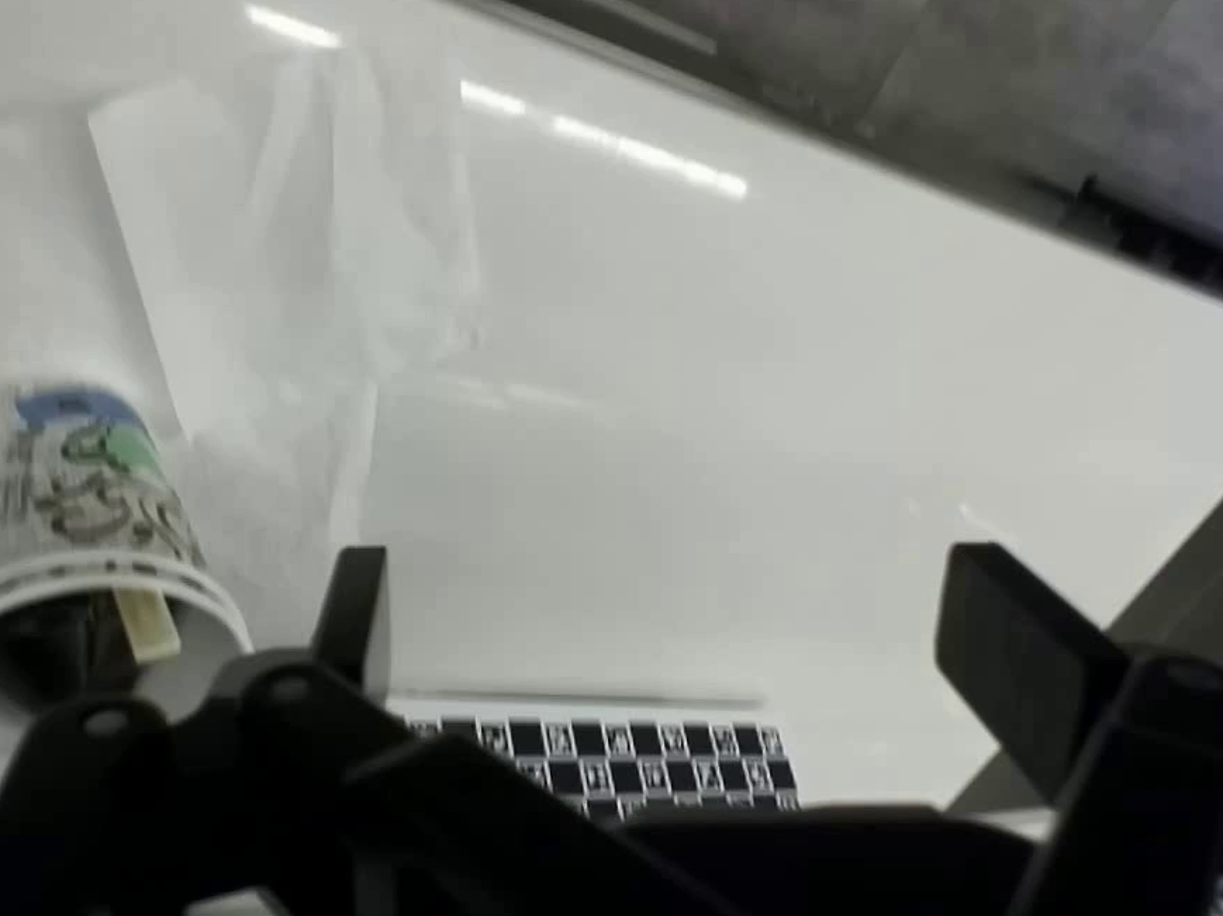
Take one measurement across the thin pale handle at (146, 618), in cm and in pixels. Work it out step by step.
True size ≈ 1.9 cm
Edge pixels: (136, 588), (161, 661)
Apparent size = √((161 − 136)² + (661 − 588)²) = 77 px
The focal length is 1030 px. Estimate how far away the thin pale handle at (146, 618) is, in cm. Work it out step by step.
Depth = focal length × true size / apparent size = 1030 × 1.9 / 77 = 25.4 cm
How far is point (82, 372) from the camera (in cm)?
34.4
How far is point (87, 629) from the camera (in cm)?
28.3
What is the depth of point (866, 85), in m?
1.57
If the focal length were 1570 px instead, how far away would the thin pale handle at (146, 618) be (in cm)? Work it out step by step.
Depth = focal length × true size / apparent size = 1570 × 1.9 / 77 = 38.7 cm
